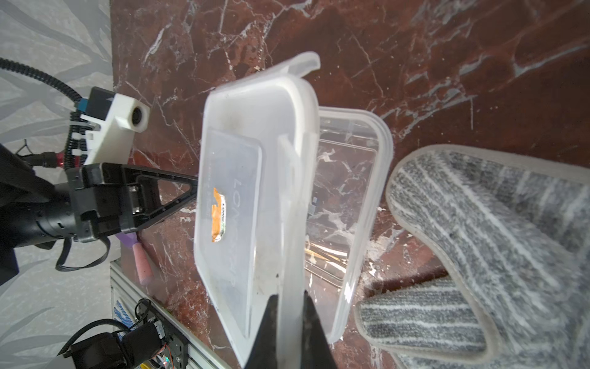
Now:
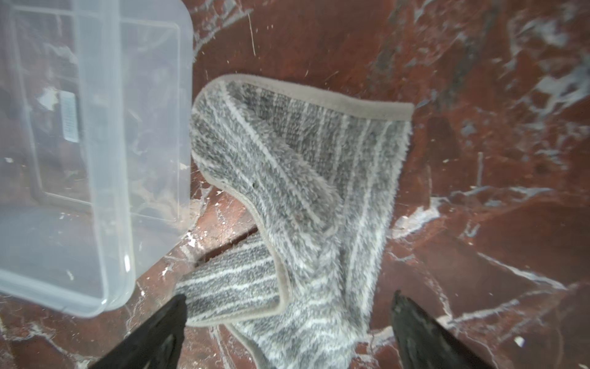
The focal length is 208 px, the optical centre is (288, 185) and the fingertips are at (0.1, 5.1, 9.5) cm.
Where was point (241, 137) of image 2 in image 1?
[455, 196]
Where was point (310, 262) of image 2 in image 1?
[534, 322]
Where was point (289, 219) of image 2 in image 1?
[509, 274]
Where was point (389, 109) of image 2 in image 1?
out of view
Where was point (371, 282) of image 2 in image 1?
out of view
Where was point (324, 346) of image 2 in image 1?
out of view
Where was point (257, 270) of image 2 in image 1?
[447, 314]
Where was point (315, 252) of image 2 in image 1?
[542, 314]
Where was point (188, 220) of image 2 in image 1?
[373, 252]
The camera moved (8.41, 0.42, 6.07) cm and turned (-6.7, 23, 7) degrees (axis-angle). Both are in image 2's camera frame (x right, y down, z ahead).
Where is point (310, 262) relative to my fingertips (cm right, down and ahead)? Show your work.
Same point in image 1: (534, 322)
Lens distortion: small
Without the rotation = (534, 322) rotated by (6.7, -23, -7) degrees = (395, 241)
Shift in x = 395 - 310 = 85 px
Pixels from centre = 395 - 288 = 107 px
Depth = (focal length * move right - pixels from centre * move ahead) / shift = (208 * 8.41 - 107 * 6.07) / 85 = (1749.28 - 649.49) / 85 = 1099.79 / 85 = 12.9 cm
Right of the camera ≈ 1.4 cm
Down from the camera ≈ 4.4 cm
Offset = (right, down, depth) - fingertips = (1.4, 4.4, 12.9) - (0.1, 5.1, 9.5) = (1.3, -0.7, 3.4) cm
Between the fingers? no
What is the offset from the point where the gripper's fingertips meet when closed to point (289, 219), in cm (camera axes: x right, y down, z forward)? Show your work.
Same point in image 1: (509, 274)
Lens distortion: small
Without the rotation = (509, 274) rotated by (6.7, -23, -7) degrees = (381, 213)
Shift in x = 381 - 289 = 92 px
Pixels from centre = 381 - 288 = 93 px
Depth = (focal length * move right - pixels from centre * move ahead) / shift = (208 * 8.41 - 93 * 6.07) / 92 = (1749.28 - 564.51) / 92 = 1184.77 / 92 = 12.9 cm
Right of the camera = (x - centre x) * depth / focal length = (289 - 288) * 12.9 / 208 = 0.1 cm
Down from the camera = (y - centre y) * depth / focal length = (219 - 185) * 12.9 / 208 = 2.1 cm
Offset = (right, down, depth) - fingertips = (0.1, 2.1, 12.9) - (0.1, 5.1, 9.5) = (0.0, -3.0, 3.4) cm
Between the fingers? no
